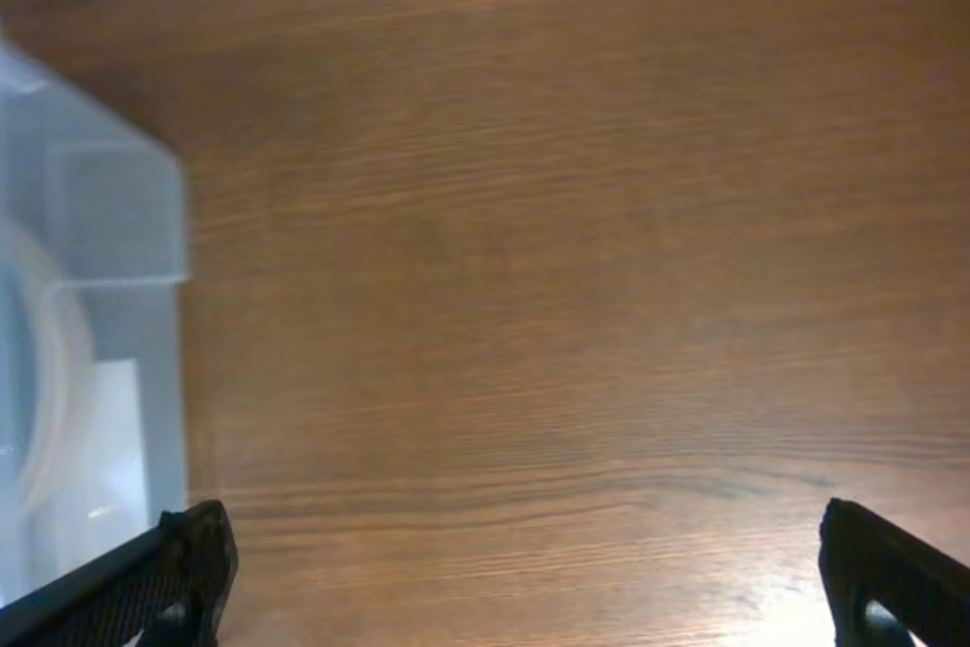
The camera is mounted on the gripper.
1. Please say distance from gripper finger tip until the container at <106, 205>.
325mm.
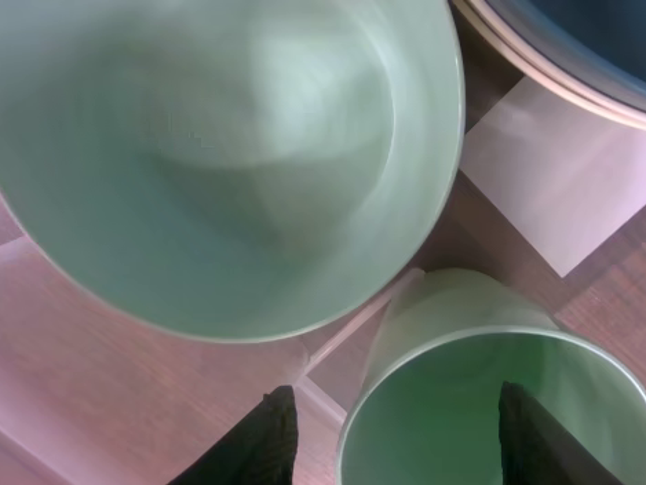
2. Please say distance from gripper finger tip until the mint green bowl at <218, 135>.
109mm.
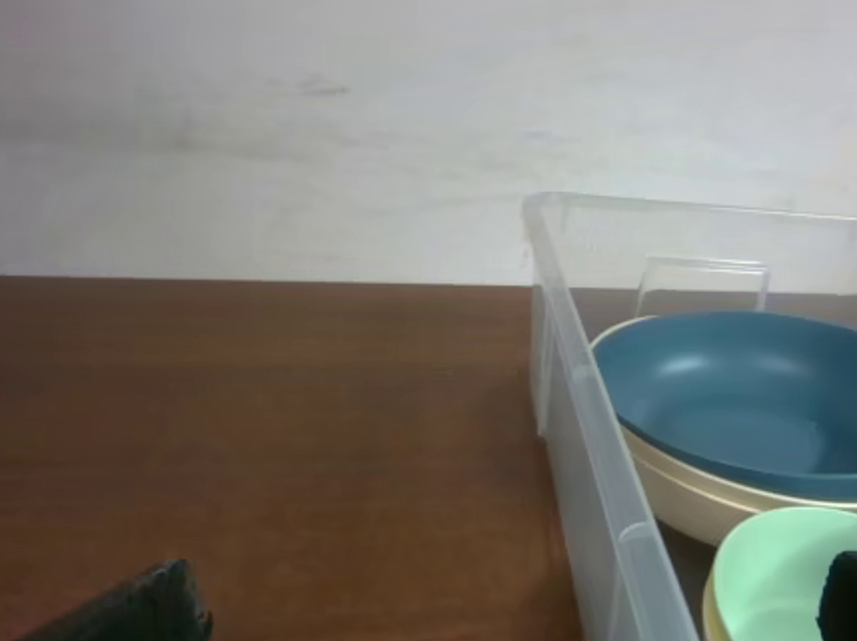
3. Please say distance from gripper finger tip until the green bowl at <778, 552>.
212mm.
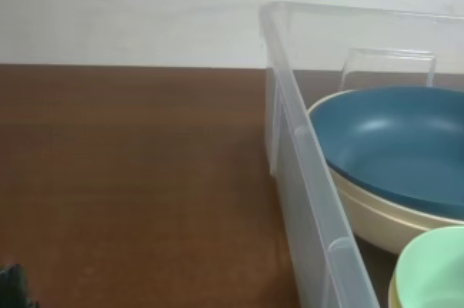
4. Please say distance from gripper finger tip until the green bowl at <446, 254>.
214mm.
